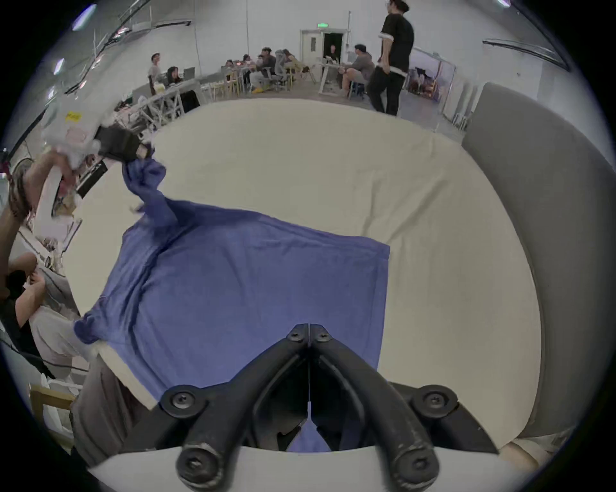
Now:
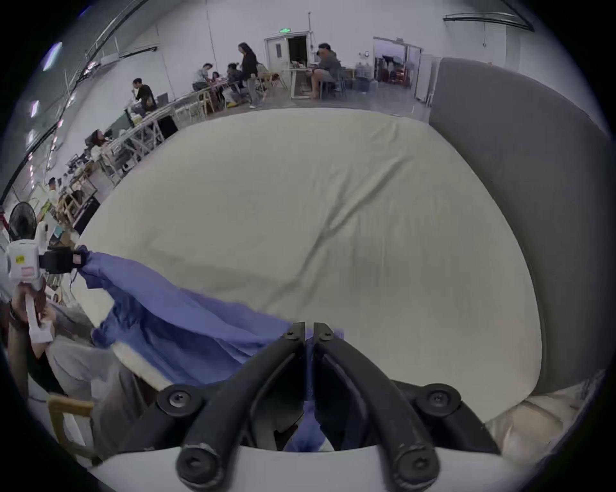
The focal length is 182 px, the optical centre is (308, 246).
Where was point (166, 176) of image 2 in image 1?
[179, 152]
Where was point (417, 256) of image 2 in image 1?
[452, 296]
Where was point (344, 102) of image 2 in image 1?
[373, 106]
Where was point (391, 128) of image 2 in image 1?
[427, 143]
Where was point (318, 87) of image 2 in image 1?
[348, 87]
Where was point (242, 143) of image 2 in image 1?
[269, 130]
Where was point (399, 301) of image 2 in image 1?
[430, 345]
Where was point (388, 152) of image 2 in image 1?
[426, 169]
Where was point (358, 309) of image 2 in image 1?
[389, 352]
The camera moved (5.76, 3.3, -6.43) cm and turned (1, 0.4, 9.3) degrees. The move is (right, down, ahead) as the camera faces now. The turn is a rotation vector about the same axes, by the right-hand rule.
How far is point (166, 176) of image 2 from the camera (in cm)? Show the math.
Same point in image 1: (179, 152)
Lens distortion: too large to triangulate
Depth ≈ 60.2 cm
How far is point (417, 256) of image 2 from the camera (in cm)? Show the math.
Same point in image 1: (452, 296)
Lens distortion: too large to triangulate
Depth ≈ 32.6 cm
